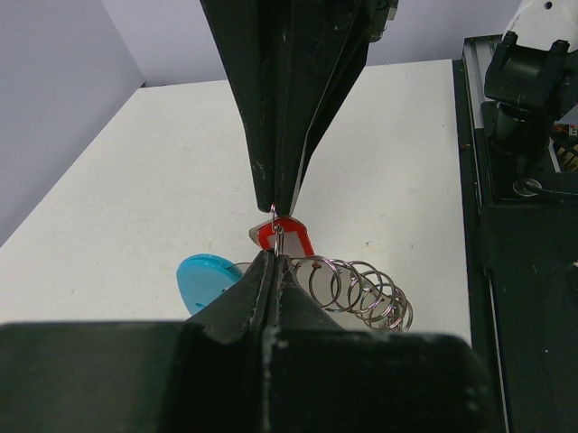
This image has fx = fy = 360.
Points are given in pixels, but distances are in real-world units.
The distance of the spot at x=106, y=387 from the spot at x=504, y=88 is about 460 millimeters.
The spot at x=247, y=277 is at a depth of 112 millimeters.
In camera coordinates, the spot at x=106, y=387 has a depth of 30 millimeters.
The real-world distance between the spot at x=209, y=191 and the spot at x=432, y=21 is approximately 509 millimeters.
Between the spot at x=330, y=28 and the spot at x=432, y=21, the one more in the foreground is the spot at x=330, y=28.
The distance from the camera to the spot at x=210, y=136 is 656 millimeters.
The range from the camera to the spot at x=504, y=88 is 382 millimeters.
